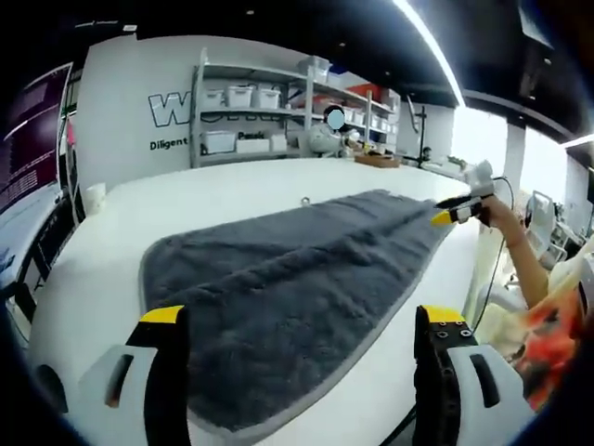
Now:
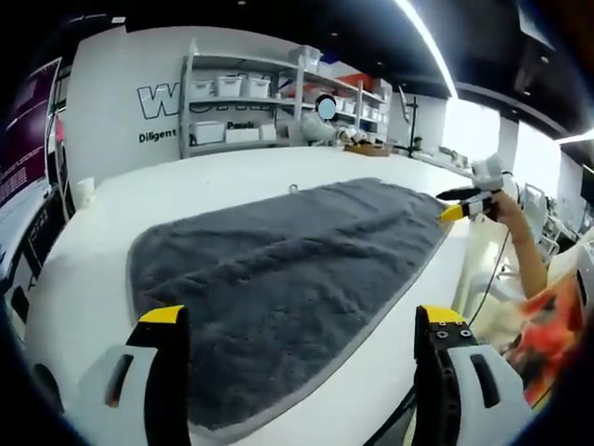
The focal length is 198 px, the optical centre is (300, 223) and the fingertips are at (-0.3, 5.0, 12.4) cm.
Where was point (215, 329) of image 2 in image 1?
[231, 336]
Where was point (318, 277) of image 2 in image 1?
[327, 285]
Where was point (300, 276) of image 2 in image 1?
[310, 285]
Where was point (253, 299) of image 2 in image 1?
[267, 307]
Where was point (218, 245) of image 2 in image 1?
[233, 257]
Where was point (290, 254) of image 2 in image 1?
[300, 263]
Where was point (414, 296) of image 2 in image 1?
[416, 301]
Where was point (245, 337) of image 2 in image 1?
[261, 344]
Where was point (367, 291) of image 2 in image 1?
[373, 297]
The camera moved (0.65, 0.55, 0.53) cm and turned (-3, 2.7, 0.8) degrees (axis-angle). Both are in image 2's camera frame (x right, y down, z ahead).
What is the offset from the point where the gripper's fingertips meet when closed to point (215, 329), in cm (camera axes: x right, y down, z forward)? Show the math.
In image 1: (231, 336)
Lens distortion: too large to triangulate
Estimated depth ≈ 13.9 cm
Right of the camera ≈ -7.2 cm
Down from the camera ≈ 9.0 cm
Offset = (right, down, depth) - fingertips = (-7.2, 9.0, 13.9) - (-0.3, 5.0, 12.4) = (-6.9, 4.0, 1.5) cm
Is that point where the fingertips would close? no
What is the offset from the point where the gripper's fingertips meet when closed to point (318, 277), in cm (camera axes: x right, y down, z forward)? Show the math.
In image 1: (327, 285)
Lens distortion: small
With the camera's turn undone = (327, 285) rotated by (3, -2.7, -0.8) degrees = (318, 273)
Disparity in y = 273 - 277 = -4 px, too small to triangulate
Estimated depth ≈ 20.9 cm
Right of the camera ≈ 2.0 cm
Down from the camera ≈ 5.9 cm
Offset = (right, down, depth) - fingertips = (2.0, 5.9, 20.9) - (-0.3, 5.0, 12.4) = (2.3, 0.9, 8.5) cm
Is that point where the fingertips would close? no
